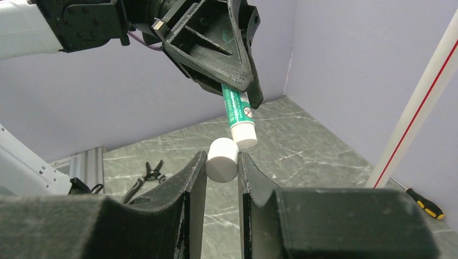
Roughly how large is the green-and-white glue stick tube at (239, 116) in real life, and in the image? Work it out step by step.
True span ~ 4.7 cm
Edge pixels: (234, 89), (246, 148)
Span in pixels = sqrt((246 - 234)**2 + (148 - 89)**2) = 60 px
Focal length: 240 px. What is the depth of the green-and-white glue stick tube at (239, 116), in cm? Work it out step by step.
Depth = focal length * true span / span in pixels = 240 * 4.7 / 60 = 18.8 cm
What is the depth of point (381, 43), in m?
0.553
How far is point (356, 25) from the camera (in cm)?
59.6
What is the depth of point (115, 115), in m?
0.724
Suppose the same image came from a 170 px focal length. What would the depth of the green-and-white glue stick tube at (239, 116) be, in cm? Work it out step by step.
Depth = focal length * true span / span in pixels = 170 * 4.7 / 60 = 13.3 cm
